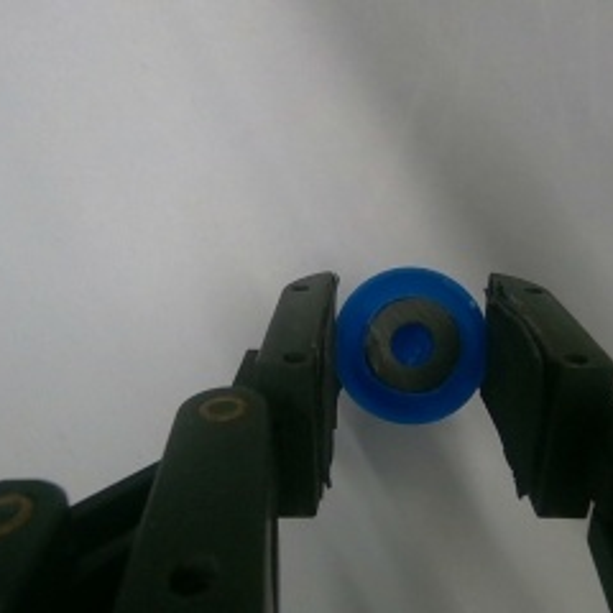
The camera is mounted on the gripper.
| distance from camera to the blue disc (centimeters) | 8.9 |
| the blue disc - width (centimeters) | 2.4 |
